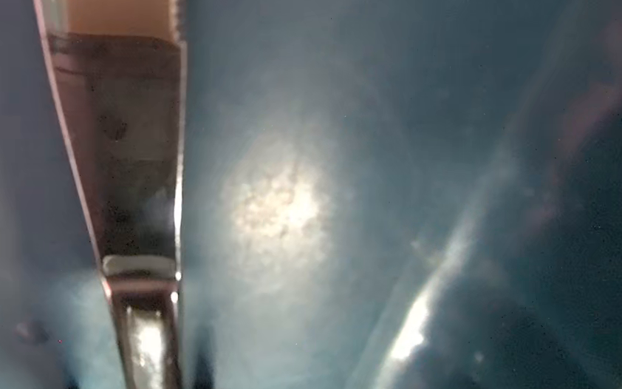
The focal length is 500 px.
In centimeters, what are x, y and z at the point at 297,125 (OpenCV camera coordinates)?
(-0.2, -0.9, 6.9)

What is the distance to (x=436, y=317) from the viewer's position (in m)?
0.096

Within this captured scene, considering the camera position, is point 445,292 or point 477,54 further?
point 445,292

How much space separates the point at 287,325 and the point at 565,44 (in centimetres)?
5.5

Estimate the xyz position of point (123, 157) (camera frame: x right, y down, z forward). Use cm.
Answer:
(-2.5, -0.4, 6.3)

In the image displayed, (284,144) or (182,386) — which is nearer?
(284,144)

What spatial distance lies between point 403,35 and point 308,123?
0.050 ft

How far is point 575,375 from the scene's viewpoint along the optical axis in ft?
0.261

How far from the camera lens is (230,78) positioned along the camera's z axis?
6.2 cm

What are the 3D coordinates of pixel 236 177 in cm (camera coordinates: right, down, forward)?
(-1.1, -0.2, 7.1)

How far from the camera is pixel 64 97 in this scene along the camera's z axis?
55 mm

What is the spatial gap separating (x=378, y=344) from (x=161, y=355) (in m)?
0.038

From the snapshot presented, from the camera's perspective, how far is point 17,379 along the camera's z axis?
83 millimetres

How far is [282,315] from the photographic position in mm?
90

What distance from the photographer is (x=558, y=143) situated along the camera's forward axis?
0.077 meters

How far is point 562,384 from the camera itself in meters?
0.081

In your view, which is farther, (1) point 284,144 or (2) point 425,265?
(2) point 425,265

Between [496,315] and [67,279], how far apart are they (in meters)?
0.065

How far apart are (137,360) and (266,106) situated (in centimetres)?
4.8

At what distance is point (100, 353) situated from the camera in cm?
8.4
